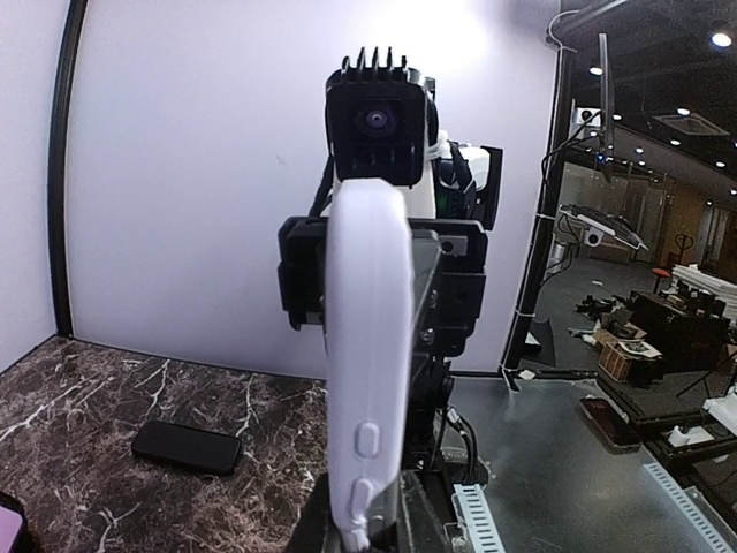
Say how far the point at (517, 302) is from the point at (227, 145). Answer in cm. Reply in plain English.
The segment joining the point at (517, 302) and the point at (227, 145) has a length of 65 cm.
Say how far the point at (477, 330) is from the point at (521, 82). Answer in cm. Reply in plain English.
The segment joining the point at (477, 330) and the point at (521, 82) has a length of 51 cm.
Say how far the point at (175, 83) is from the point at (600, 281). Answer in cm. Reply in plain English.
The segment joining the point at (175, 83) and the point at (600, 281) has a length of 581 cm.
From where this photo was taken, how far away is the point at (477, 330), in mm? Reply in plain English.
Measured from the camera, the point at (477, 330) is 796 mm away.
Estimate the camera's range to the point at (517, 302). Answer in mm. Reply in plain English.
The point at (517, 302) lies at roughly 773 mm from the camera.
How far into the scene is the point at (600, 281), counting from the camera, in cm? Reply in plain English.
The distance from the camera to the point at (600, 281) is 498 cm.
